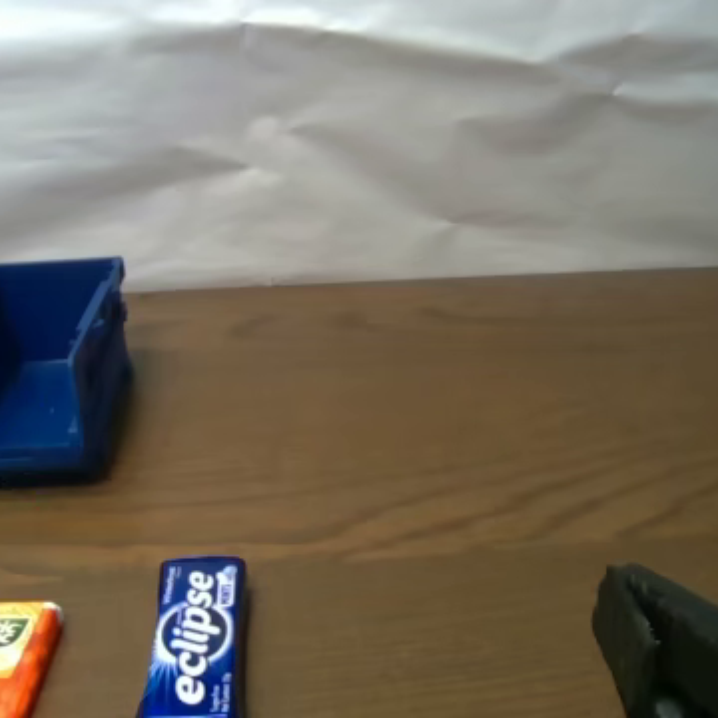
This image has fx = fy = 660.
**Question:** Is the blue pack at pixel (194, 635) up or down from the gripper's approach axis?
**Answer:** Down

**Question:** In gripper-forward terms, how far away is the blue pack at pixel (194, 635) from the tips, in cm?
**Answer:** Approx. 10.6 cm

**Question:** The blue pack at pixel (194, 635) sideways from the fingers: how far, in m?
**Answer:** Left 0.045 m

